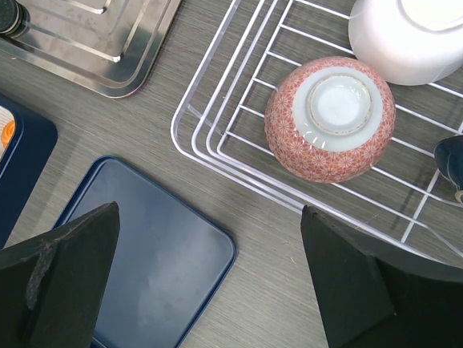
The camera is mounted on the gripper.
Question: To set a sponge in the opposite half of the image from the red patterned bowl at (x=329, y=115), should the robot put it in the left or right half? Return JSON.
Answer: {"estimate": "left"}

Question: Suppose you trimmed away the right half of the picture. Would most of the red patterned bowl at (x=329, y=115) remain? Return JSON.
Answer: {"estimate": "no"}

